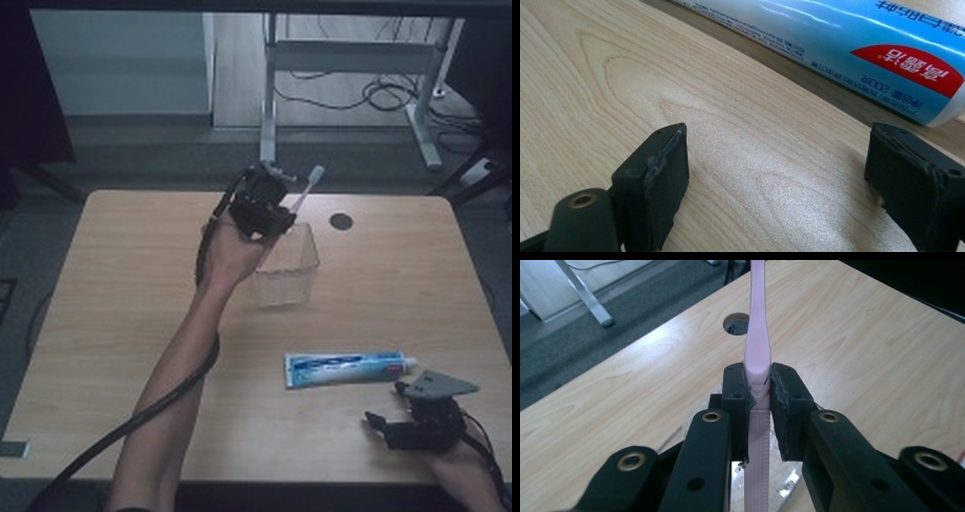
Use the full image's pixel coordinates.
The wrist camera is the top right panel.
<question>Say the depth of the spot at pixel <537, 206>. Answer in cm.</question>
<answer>10.5 cm</answer>
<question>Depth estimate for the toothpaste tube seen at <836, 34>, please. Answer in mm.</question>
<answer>104 mm</answer>
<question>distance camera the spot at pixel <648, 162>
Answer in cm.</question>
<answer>6.7 cm</answer>
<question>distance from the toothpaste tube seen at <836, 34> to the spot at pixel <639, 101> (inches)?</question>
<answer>3.7 in</answer>
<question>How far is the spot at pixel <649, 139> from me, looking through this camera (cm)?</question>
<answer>8.1 cm</answer>
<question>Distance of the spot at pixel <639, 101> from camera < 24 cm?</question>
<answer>Yes</answer>
